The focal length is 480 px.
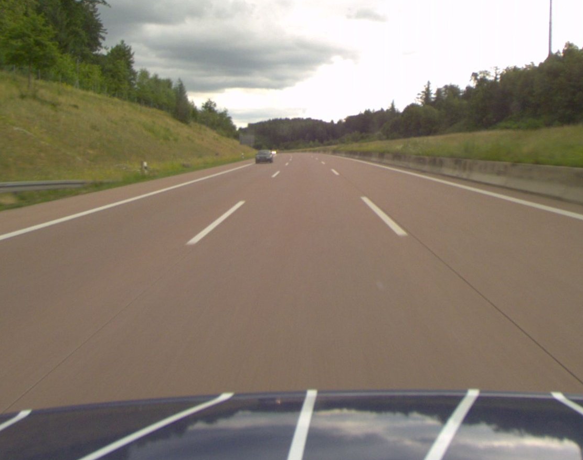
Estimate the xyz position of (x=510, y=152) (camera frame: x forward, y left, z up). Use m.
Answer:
(17.27, -8.24, 2.93)

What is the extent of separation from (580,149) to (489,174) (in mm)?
3168

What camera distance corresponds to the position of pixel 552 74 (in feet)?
243

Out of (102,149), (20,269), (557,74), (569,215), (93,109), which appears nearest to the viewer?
(20,269)

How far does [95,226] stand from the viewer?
11.2 meters

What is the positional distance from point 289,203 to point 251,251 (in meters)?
6.20

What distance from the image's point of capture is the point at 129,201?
53.7 feet

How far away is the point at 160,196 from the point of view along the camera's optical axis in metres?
17.5

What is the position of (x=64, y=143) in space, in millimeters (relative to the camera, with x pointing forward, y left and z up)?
(32968, 15467, 6099)

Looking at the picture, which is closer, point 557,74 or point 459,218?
point 459,218

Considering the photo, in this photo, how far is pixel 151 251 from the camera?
8307mm

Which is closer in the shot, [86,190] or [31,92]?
[86,190]

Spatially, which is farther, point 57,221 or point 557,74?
point 557,74

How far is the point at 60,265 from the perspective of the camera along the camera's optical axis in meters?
7.58

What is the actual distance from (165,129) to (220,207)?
58.2m

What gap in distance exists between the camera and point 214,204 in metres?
14.6

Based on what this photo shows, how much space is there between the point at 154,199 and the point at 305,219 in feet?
24.8

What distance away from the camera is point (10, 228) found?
11459 millimetres

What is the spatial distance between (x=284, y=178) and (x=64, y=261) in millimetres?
17259

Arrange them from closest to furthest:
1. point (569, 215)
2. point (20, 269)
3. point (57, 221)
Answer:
point (20, 269)
point (569, 215)
point (57, 221)

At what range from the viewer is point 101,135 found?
134 ft

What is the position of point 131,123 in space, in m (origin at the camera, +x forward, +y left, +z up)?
(57.80, 19.38, 13.24)

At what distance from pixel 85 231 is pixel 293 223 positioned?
4.48m
